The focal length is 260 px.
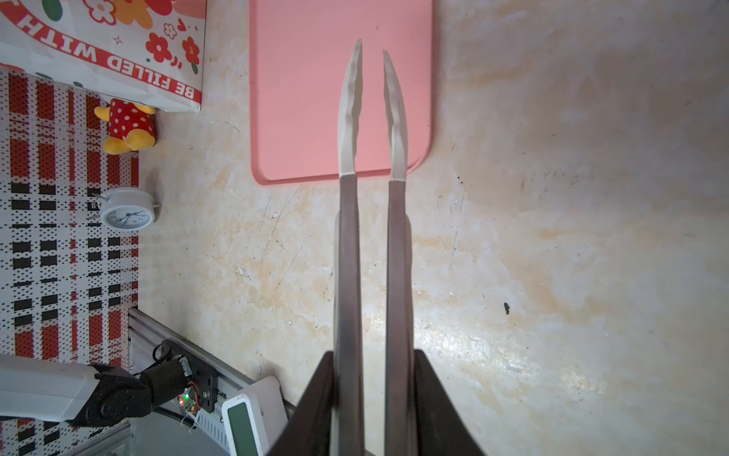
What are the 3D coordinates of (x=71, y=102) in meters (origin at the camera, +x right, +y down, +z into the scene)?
(-0.652, -0.248, 0.559)

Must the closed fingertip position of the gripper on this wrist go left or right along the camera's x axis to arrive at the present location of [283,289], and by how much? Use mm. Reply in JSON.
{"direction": "left", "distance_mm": 120}

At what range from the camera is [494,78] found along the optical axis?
219 millimetres

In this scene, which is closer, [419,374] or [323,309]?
[419,374]

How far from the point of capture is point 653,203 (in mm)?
171

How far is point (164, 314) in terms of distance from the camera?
55.4cm

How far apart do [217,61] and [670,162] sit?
57.1cm

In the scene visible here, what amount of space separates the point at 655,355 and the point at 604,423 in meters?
0.06

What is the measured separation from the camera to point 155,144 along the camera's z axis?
0.55 m

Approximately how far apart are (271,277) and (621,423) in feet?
1.24

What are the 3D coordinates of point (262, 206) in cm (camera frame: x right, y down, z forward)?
(-15.8, -2.3, 37.9)

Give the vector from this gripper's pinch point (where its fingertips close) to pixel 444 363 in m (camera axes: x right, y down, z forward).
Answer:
(0.073, 0.075, 0.151)

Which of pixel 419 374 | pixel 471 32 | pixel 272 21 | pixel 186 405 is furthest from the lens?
pixel 186 405

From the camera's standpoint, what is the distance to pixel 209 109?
0.45 m

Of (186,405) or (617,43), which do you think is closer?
(617,43)

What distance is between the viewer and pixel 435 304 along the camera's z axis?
24.9 cm

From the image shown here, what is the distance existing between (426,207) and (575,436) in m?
0.20

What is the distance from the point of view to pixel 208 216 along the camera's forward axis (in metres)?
0.46

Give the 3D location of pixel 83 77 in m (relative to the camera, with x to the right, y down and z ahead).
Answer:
(-0.392, -0.187, 0.350)

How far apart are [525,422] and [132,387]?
1.759 ft

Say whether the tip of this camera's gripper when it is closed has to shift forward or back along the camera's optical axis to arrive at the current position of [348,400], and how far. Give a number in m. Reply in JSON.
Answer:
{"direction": "back", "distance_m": 0.022}

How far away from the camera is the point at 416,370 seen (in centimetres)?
7.4

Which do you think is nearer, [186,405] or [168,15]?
[168,15]

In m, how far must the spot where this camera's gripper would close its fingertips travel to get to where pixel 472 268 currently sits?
0.17

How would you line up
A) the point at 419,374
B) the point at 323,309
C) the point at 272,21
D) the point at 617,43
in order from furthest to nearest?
the point at 272,21
the point at 323,309
the point at 617,43
the point at 419,374

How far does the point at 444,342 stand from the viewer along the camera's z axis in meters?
0.24

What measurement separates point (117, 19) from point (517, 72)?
19.65 inches
